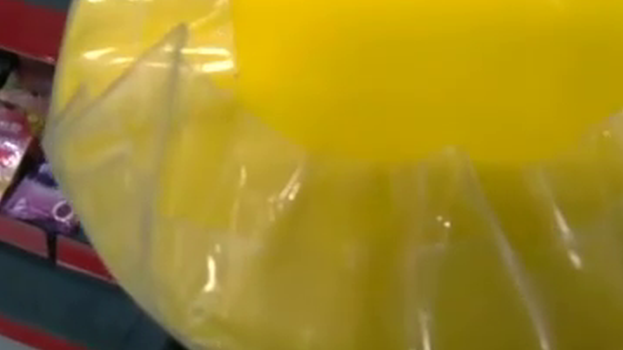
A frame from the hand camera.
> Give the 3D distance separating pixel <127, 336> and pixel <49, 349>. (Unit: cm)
16.3 cm.
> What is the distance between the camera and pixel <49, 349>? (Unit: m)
1.133 m.
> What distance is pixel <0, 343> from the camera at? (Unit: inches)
47.5 in.
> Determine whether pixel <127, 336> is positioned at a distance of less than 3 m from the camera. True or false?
True.
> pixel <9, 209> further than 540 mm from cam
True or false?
True.
